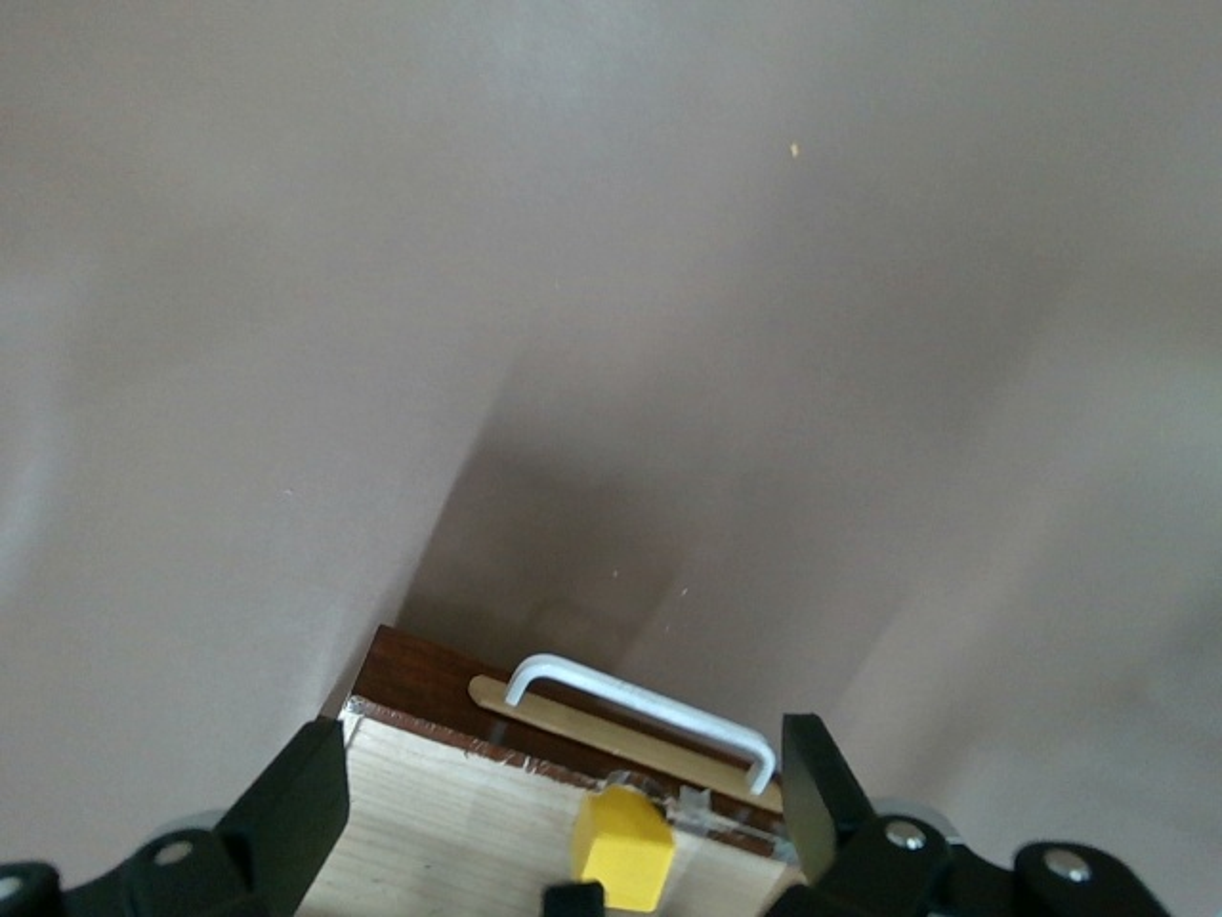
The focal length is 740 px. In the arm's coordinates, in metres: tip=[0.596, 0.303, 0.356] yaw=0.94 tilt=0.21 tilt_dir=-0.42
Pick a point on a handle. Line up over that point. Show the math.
Handle: at (548, 667)
Going straight down, the gripper lands at: (570, 385)
Offset right in the image: about -0.015 m
Offset up in the image: about -0.127 m
Image right, in the arm's axes = (cos(yaw), sin(yaw)) = (cos(0.94), sin(0.94)) = (0.590, 0.808)
Image up, in the arm's axes = (-sin(yaw), cos(yaw)) = (-0.808, 0.590)
Move = offset right * image right + offset up * image up = -0.015 * (0.590, 0.808) + (-0.127) * (-0.808, 0.590) = (0.094, -0.087) m
Target = tip + move = (0.596, 0.303) + (0.094, -0.087) = (0.690, 0.216) m
Length of the move = sqrt(0.094^2 + (-0.087)^2) = 0.128 m
Lined up to begin with (within 0.02 m)? 0.128 >= 0.02, so no
